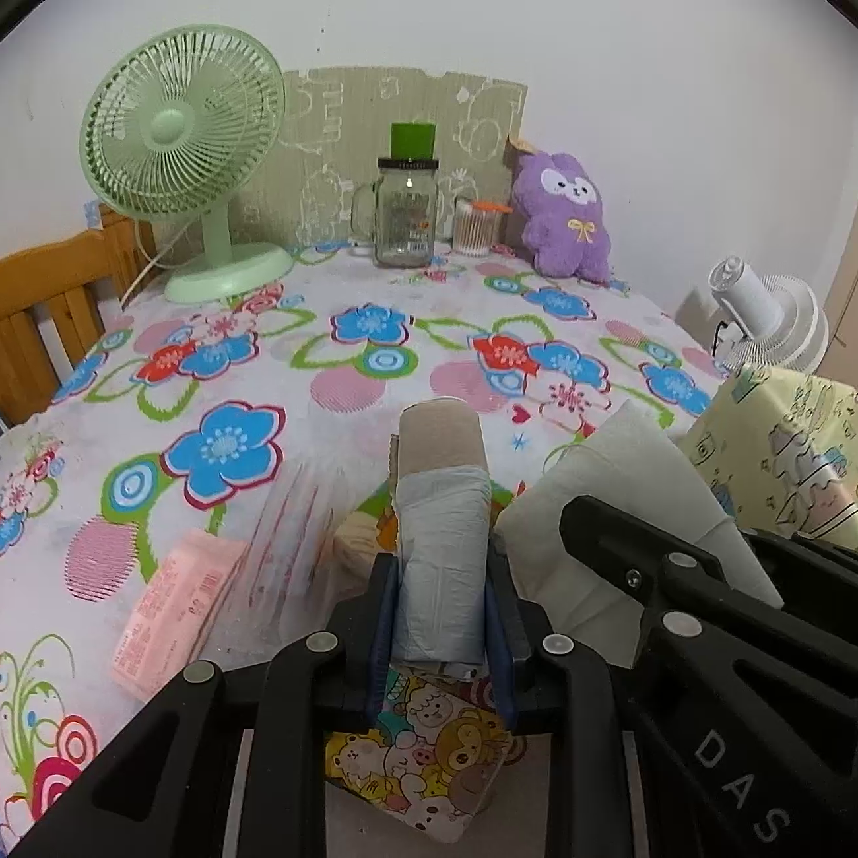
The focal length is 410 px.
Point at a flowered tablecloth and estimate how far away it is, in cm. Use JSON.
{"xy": [363, 369], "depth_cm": 29.3}
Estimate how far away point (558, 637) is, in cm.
7.5
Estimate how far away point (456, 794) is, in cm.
9.7
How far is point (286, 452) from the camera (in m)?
0.229
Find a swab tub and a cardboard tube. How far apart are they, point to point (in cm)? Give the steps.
Swab tub: at (472, 228), depth ~ 48.6 cm
Cardboard tube: at (441, 455), depth ~ 13.0 cm
Offset across the image ~ 31.8 cm
Depth offset = 48.6 - 13.0 = 35.6 cm
Total distance = sqrt(offset across the image**2 + depth offset**2) = sqrt(31.8**2 + 35.6**2) = 47.7 cm
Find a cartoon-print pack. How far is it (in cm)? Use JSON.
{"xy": [423, 746], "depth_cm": 10.9}
